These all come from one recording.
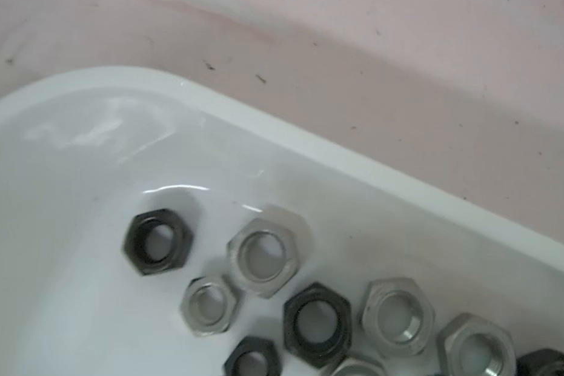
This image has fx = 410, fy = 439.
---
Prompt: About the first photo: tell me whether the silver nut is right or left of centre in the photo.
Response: right

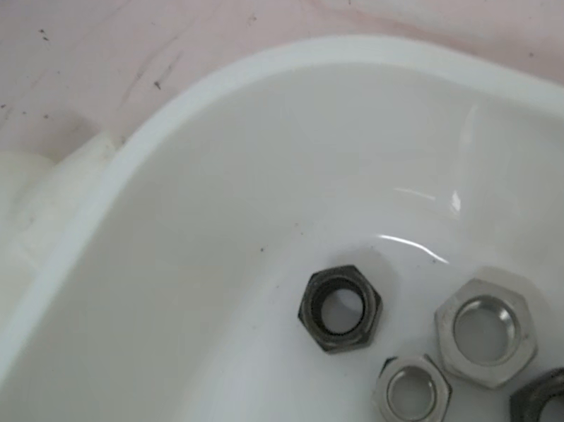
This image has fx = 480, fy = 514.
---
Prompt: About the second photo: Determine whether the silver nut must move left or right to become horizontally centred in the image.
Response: left

